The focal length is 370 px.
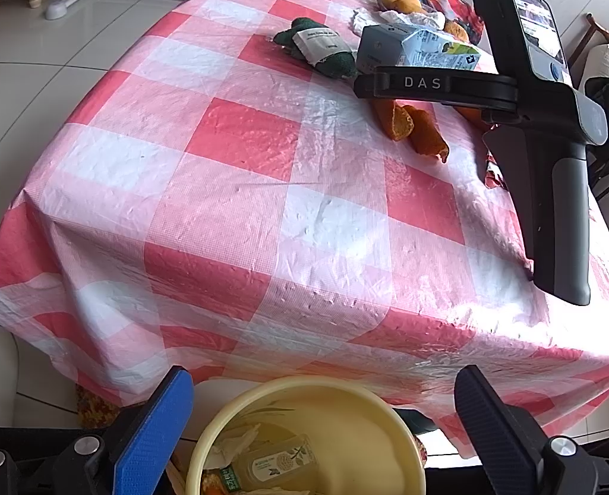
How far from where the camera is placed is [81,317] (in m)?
0.197

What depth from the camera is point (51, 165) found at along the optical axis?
5.94 inches

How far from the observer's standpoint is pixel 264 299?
0.172m

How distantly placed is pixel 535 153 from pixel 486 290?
0.313 feet

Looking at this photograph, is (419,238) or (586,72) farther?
(586,72)

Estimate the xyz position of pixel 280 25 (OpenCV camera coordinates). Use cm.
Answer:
(-2.5, -21.6, 30.8)

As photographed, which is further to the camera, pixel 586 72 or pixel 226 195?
pixel 586 72

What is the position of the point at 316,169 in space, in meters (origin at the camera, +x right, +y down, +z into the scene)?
(0.007, -0.046, 0.210)

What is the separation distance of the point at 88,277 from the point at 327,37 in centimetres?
24.9

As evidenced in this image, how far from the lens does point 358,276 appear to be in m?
0.181

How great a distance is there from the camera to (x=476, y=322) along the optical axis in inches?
7.56

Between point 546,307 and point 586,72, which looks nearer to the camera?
point 546,307

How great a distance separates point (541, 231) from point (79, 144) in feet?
0.933

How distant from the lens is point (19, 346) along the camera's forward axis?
1.509 feet

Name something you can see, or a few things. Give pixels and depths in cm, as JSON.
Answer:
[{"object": "checked table", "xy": [236, 218], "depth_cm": 17.4}]

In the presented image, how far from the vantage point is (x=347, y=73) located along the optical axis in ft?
0.897

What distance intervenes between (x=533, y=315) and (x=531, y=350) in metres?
0.024

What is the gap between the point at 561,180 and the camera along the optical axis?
0.186m
